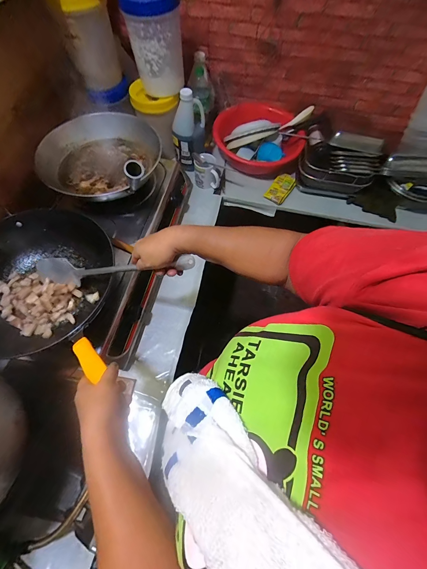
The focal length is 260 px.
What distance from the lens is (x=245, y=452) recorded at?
200mm

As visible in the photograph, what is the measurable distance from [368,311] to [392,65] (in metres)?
1.196

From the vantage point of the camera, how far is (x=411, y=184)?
3.069 ft

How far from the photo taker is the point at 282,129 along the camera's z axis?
102.0 centimetres

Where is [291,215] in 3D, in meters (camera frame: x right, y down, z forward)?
(0.306, -0.270, 1.004)

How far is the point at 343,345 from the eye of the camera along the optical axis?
193 mm

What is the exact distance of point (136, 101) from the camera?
35.13 inches

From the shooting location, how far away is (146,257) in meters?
0.410

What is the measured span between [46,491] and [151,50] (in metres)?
1.162

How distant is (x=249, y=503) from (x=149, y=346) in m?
0.589

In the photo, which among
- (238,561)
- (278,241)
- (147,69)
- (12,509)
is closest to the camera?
(238,561)

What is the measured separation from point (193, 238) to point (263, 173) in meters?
0.730

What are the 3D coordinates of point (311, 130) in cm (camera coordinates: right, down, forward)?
(39.4, -62.0, 103.4)

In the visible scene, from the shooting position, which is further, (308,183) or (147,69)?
(308,183)

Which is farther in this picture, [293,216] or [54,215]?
[293,216]

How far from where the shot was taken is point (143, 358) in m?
0.704

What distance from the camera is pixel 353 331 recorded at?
195 millimetres

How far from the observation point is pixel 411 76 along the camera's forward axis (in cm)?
98.8

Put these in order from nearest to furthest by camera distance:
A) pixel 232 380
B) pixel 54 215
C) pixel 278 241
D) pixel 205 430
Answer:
pixel 205 430 → pixel 232 380 → pixel 278 241 → pixel 54 215

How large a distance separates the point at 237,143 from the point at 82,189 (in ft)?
1.980

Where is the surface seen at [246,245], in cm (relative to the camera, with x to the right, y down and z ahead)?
(5.0, -5.9, 38.7)

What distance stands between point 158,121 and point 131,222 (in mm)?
396

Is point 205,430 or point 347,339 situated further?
point 205,430
